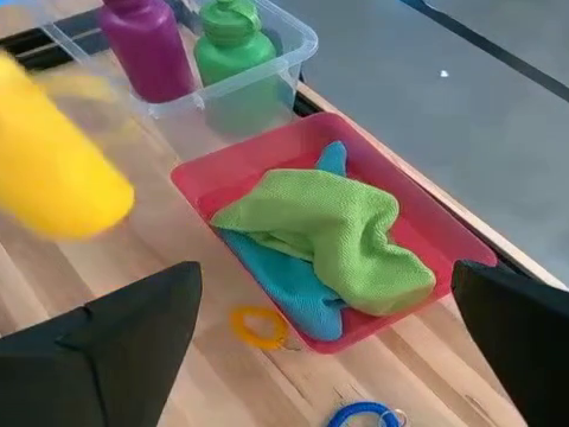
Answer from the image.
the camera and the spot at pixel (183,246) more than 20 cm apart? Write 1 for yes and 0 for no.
1
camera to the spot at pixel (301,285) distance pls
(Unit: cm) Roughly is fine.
Roughly 37 cm.
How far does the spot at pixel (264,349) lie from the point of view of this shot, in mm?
Estimated at 372 mm.
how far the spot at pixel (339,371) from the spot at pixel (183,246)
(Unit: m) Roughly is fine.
Around 0.20 m, point to point.
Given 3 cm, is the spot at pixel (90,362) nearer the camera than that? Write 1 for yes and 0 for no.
0
